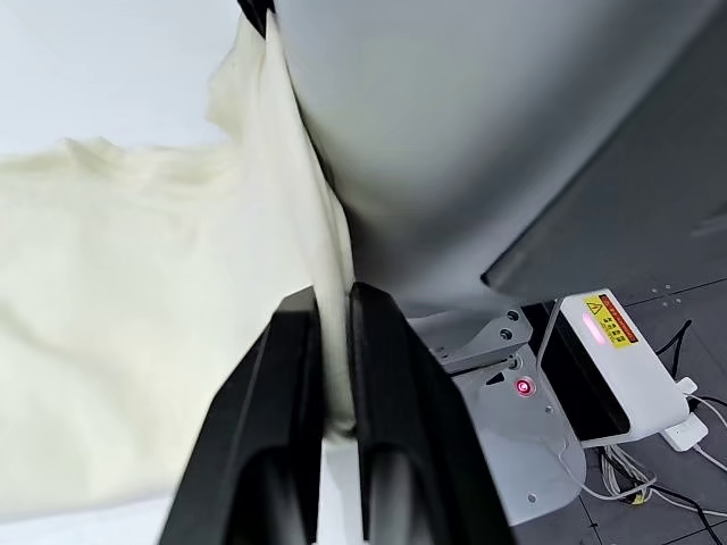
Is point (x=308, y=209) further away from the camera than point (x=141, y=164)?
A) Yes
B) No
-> B)
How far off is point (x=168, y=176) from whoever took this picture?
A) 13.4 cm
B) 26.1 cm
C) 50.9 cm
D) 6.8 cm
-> B)
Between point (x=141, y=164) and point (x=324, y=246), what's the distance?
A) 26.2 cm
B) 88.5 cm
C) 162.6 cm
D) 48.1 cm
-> A)
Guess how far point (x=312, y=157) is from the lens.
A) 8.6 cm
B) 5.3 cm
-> A)
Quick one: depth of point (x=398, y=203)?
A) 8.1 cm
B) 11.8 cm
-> A)
